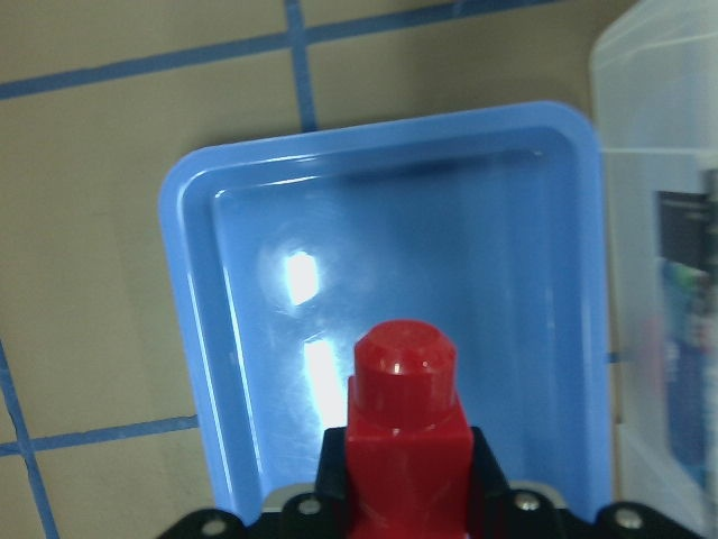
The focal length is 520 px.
Prompt: How far from the camera would you say the spot at pixel (318, 409) is? Round it. Tell me briefly.
Response: Estimated at 36 cm.

Prompt: How far is it from the spot at pixel (366, 226) over to the spot at pixel (524, 58)? Round it. Tell me briefly.
Response: Close to 14 cm.

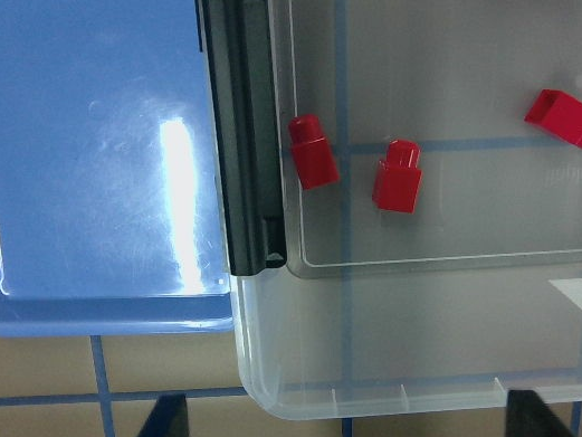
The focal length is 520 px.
Prompt: How far from the camera would you say the spot at pixel (89, 127) is? Round it. Tell me briefly.
Response: Estimated at 44 cm.

Prompt: How far is it from the spot at pixel (89, 127) over to the spot at pixel (245, 401)? Round it. Tell me briefly.
Response: Close to 30 cm.

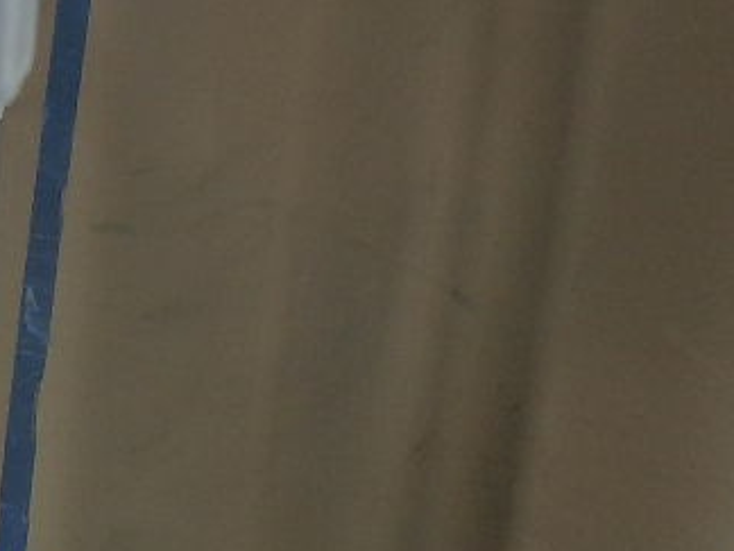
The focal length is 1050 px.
Prompt: How far from the camera would you say the spot at pixel (300, 320) is? Round it. Tell me briefly.
Response: Estimated at 33 cm.

Prompt: How far is it from the spot at pixel (365, 107) over to the spot at pixel (186, 295)? Round it. Tell me briefly.
Response: Close to 8 cm.

